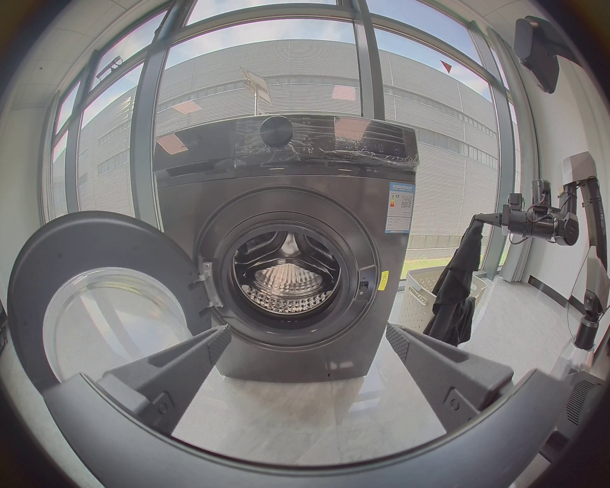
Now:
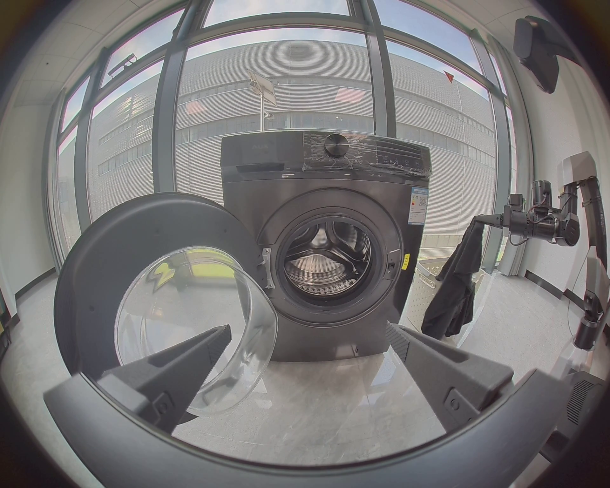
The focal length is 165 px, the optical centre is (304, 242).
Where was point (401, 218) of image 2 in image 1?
[376, 225]
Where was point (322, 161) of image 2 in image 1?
[258, 154]
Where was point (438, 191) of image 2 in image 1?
[436, 191]
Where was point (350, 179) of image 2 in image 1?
[303, 175]
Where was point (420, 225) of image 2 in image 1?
[403, 233]
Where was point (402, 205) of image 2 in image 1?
[377, 207]
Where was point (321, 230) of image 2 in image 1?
[290, 236]
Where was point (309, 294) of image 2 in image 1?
[270, 312]
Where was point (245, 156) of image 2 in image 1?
[176, 157]
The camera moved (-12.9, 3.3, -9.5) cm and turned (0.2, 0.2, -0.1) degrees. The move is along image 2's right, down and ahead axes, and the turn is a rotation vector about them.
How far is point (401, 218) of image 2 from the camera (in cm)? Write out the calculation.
Match in image 1: (376, 225)
Lens distortion: too large to triangulate
Estimated depth ≈ 43.5 cm
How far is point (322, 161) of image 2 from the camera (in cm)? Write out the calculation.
Match in image 1: (258, 154)
Lens distortion: too large to triangulate
Estimated depth ≈ 37.8 cm
